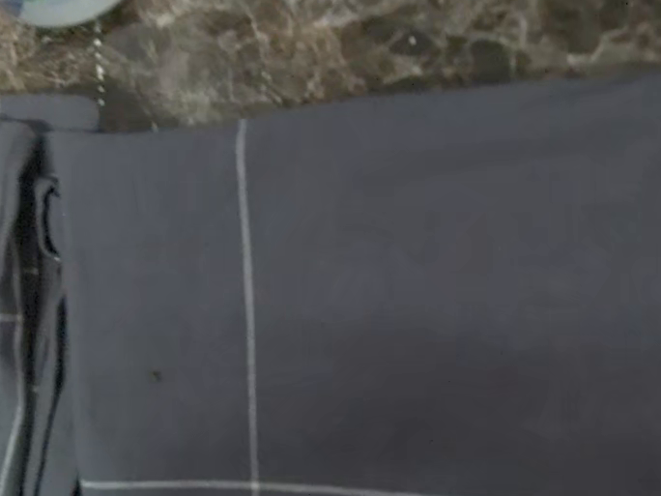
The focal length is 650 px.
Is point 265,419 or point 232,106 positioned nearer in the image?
point 265,419

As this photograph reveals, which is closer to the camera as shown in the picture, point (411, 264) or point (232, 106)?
point (411, 264)

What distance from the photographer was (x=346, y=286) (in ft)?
0.445

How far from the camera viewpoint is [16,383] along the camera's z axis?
0.148 meters

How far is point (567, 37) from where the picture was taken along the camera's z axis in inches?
5.76

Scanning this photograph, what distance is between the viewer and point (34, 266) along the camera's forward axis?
0.153 metres

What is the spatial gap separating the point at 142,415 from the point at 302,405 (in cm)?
3.8

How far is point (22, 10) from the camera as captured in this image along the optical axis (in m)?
0.171

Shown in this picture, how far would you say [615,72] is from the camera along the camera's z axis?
0.142 metres

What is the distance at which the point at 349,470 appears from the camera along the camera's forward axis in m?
0.129

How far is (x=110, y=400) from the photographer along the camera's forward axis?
0.143 m

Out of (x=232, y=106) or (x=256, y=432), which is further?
(x=232, y=106)

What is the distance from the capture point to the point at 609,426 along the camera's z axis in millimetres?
128

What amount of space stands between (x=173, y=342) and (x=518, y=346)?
73 mm

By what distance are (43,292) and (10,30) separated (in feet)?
0.269

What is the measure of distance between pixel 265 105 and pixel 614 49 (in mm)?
75

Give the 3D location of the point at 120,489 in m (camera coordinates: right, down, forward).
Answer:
(-0.048, 0.052, 0.139)

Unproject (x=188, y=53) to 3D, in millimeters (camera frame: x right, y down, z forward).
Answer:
(-37, -46, 171)

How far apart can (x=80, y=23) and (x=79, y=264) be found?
6.7 cm

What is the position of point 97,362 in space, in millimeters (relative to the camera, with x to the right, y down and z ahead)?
(-55, 25, 145)

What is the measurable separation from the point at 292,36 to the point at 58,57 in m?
0.070
